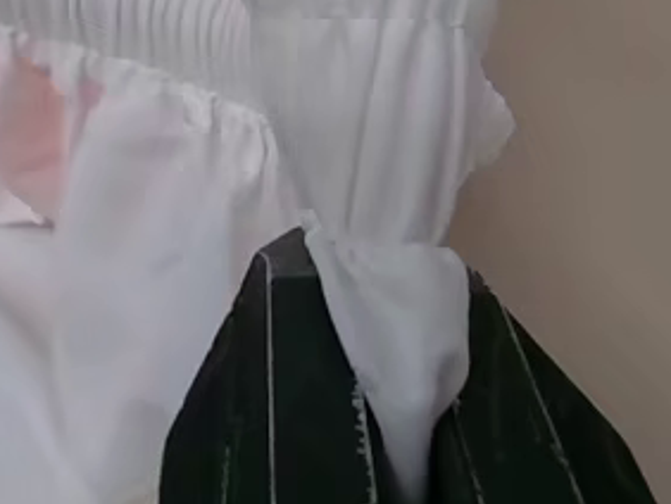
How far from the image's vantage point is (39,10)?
113 mm

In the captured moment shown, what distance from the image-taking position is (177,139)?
0.109 metres

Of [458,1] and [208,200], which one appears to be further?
[208,200]

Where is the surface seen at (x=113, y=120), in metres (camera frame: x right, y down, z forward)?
(-0.027, -0.016, 0.113)

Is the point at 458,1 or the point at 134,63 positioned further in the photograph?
the point at 134,63

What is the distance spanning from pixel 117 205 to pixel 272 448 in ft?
0.196

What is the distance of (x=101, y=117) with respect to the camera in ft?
0.372

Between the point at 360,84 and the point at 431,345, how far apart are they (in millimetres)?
20

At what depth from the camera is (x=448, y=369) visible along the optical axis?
67mm

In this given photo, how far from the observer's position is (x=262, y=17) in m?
0.075

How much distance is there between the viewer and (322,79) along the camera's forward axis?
7.2 centimetres

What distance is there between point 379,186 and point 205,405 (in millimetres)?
21

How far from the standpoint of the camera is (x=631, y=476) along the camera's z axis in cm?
6.6

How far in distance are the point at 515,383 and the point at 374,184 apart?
0.018m

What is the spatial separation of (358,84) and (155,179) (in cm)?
4.7

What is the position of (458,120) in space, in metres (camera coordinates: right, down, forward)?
(0.009, -0.010, 0.072)

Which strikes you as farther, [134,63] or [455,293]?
[134,63]

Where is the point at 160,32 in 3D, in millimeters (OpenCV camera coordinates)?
(-20, -25, 106)

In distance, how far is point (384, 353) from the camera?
6.8 centimetres

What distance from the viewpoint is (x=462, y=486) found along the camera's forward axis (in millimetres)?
63
